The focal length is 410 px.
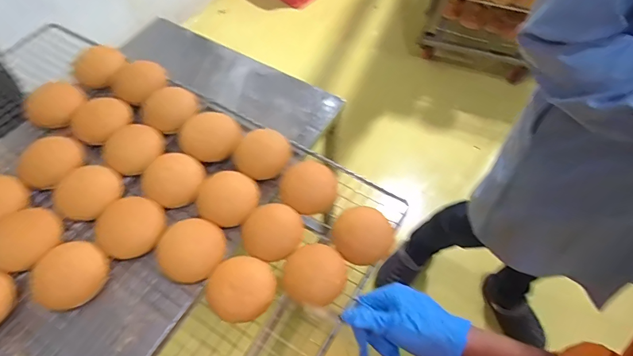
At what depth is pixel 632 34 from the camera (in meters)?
0.48

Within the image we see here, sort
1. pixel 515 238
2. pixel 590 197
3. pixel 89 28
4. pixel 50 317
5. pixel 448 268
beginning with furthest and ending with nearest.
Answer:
pixel 89 28
pixel 448 268
pixel 515 238
pixel 590 197
pixel 50 317

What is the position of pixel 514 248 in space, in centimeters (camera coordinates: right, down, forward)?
(41.2, 14.7, 84.2)

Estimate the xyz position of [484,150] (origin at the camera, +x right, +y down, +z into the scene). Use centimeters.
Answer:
(76.2, -12.4, 183.9)

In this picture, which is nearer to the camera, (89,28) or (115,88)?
(115,88)

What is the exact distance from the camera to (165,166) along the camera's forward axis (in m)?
0.65

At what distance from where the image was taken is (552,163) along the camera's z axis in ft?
2.15

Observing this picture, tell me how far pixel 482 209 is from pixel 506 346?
1.705ft

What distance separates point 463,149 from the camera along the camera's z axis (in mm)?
1892

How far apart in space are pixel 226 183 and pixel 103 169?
0.21 m

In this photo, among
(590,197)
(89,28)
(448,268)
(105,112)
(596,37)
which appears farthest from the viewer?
(89,28)

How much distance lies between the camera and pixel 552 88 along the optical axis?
544 millimetres

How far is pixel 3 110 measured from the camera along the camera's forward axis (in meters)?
0.78

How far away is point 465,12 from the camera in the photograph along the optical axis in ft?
5.81

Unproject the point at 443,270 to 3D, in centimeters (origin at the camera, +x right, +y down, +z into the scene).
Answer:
(47.5, 34.8, 151.9)

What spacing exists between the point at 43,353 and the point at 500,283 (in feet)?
4.29

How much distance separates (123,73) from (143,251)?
1.213 feet

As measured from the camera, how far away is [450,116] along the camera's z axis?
1.84 m

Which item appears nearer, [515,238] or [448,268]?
[515,238]

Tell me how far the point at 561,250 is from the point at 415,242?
1.651 ft

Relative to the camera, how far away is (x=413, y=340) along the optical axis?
0.40m

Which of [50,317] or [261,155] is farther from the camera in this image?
[261,155]

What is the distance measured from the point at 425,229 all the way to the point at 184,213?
2.482 feet
